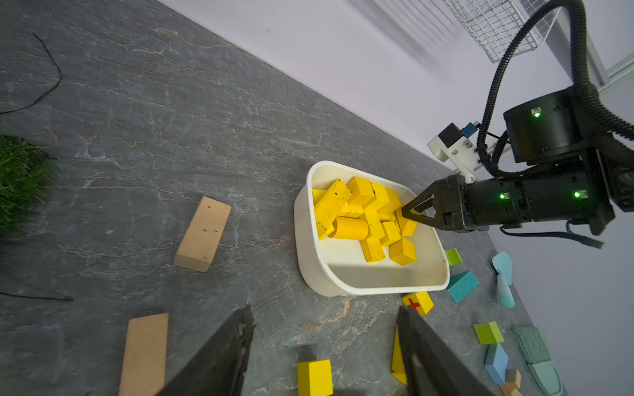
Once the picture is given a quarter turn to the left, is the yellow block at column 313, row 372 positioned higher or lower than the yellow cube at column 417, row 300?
Lower.
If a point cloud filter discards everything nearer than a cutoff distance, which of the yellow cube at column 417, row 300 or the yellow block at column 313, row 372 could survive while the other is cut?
The yellow cube.
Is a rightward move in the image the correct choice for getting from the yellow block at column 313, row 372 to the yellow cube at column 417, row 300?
Yes.
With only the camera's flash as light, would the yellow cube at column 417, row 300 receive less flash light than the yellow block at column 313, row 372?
Yes.
